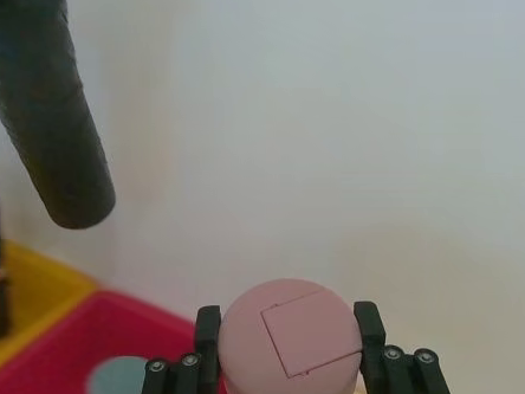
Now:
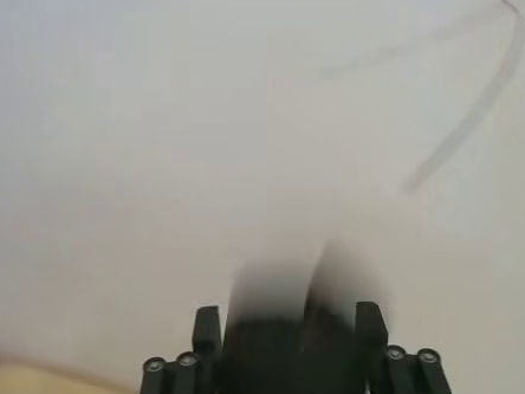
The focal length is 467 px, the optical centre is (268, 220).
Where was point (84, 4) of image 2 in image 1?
[421, 75]
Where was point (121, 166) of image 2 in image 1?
[443, 210]
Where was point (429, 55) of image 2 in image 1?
out of view
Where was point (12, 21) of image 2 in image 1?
[356, 99]
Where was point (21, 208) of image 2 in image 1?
[344, 254]
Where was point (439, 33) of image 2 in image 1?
out of view
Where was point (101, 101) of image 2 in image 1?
[429, 154]
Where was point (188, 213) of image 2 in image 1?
[509, 251]
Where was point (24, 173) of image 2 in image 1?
[350, 223]
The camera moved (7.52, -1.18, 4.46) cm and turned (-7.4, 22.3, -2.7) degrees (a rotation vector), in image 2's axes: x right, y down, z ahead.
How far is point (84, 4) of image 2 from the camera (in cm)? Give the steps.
Match in image 1: (421, 75)
Lens distortion: small
Without the rotation = (421, 75) rotated by (7.4, -22.3, 2.7) degrees = (245, 18)
Parallax in x = 245 - 84 = 161 px
Pixels from centre = 245 - 268 = -23 px
Depth = (focal length * move right - pixels from centre * move ahead) / parallax = (467 * 7.52 - (-23) * 4.46) / 161 = (3511.84 - (-102.58)) / 161 = 3614.42 / 161 = 22.4 cm
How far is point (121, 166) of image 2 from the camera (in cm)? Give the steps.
Match in image 1: (443, 210)
Lens distortion: small
Without the rotation = (443, 210) rotated by (7.4, -22.3, 2.7) degrees = (256, 155)
Parallax in x = 256 - 121 = 135 px
Pixels from centre = 256 - 268 = -12 px
Depth = (focal length * move right - pixels from centre * move ahead) / parallax = (467 * 7.52 - (-12) * 4.46) / 135 = (3511.84 - (-53.52)) / 135 = 3565.36 / 135 = 26.4 cm
